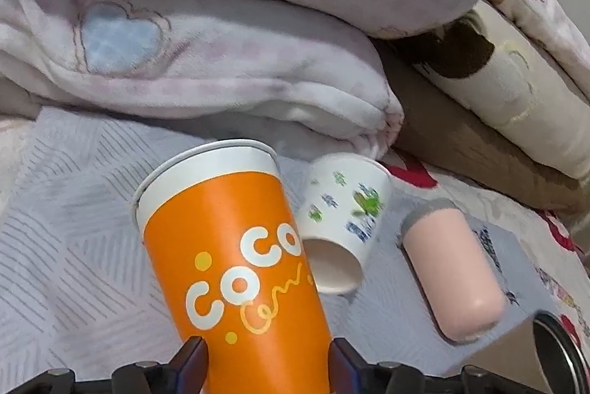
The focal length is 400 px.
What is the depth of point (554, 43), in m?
0.410
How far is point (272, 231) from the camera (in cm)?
15.9
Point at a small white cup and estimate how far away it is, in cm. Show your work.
Pixel: (347, 188)
Endpoints: (299, 210), (376, 235)
Size in pixels = sqrt((376 - 299)^2 + (235 - 210)^2) = 81 px
Real size: about 5.1 cm
Depth = focal length * real size / size in pixels = 400 * 5.1 / 81 = 25.2 cm
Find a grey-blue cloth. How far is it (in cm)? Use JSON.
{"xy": [69, 292], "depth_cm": 19.2}
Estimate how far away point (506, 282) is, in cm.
41.2
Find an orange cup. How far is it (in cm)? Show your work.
Pixel: (212, 217)
Endpoints: (172, 316), (310, 274)
Size in pixels = sqrt((310 - 172)^2 + (316 - 274)^2) = 144 px
Real size: about 6.0 cm
Depth = focal length * real size / size in pixels = 400 * 6.0 / 144 = 16.7 cm
